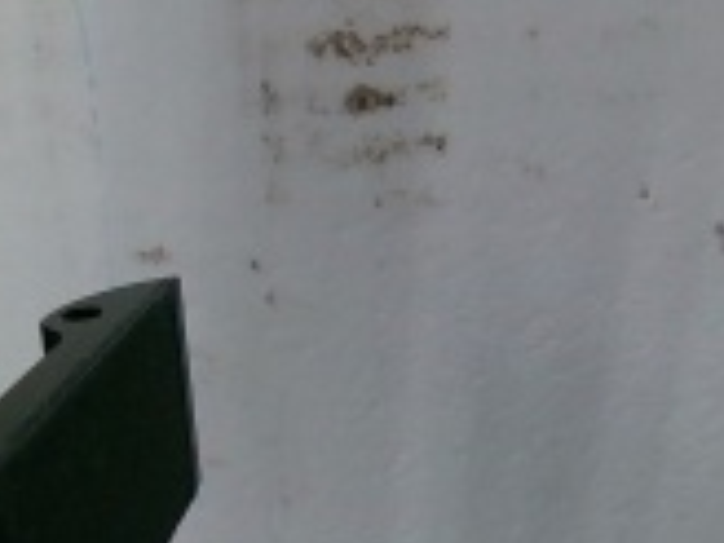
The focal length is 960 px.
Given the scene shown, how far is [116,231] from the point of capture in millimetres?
222

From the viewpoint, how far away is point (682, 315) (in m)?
0.198

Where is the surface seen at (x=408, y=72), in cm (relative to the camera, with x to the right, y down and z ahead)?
(1.0, -4.0, 19.8)

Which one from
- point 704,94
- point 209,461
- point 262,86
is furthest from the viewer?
point 209,461

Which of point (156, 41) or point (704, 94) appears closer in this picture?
point (704, 94)

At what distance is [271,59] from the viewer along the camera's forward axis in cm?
20.3

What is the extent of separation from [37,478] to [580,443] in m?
0.155

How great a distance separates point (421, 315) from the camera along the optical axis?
0.211 m

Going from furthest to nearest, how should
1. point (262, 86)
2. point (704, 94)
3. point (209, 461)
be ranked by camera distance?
1. point (209, 461)
2. point (262, 86)
3. point (704, 94)

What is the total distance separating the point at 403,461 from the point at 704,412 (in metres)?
0.069

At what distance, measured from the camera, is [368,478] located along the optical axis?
0.225 meters

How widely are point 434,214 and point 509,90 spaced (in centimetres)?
3.0

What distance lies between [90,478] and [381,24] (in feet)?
0.436

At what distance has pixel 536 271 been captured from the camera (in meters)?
0.202

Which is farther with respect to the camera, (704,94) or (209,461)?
(209,461)

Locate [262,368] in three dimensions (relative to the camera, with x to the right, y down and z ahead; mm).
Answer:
(-22, 22, 223)

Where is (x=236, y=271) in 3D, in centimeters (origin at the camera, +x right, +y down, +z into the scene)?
(-2.7, 0.0, 21.8)

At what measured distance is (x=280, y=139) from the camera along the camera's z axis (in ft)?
0.680

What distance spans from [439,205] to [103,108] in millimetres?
75

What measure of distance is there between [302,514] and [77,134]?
0.100 m

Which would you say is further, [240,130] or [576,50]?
[240,130]

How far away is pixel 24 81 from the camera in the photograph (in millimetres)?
217

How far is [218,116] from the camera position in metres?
0.209
